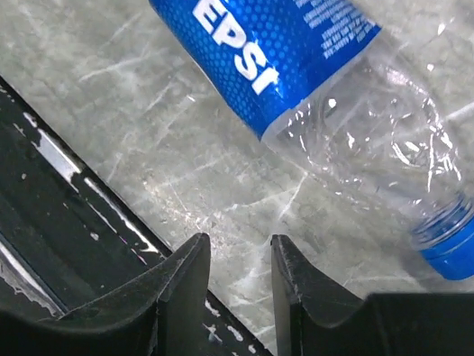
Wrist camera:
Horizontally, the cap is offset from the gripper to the right.
